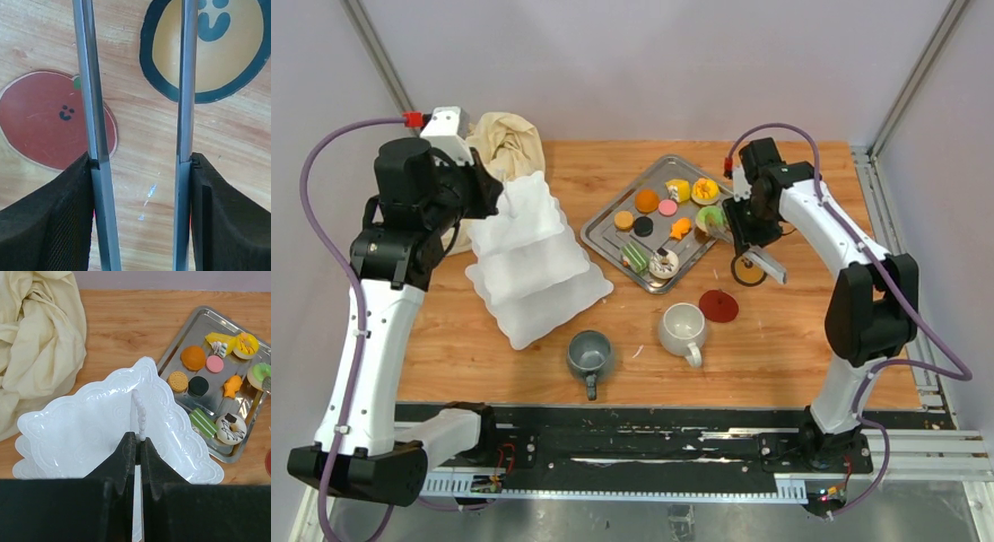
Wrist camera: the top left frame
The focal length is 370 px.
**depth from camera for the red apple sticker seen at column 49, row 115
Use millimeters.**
266 mm

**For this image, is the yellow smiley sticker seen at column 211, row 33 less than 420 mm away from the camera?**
Yes

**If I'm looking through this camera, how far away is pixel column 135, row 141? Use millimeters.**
276 mm

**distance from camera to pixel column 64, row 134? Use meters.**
0.274 m

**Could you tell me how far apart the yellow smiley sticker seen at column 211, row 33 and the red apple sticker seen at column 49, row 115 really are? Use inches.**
4.9 in

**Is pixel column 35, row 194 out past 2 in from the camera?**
Yes

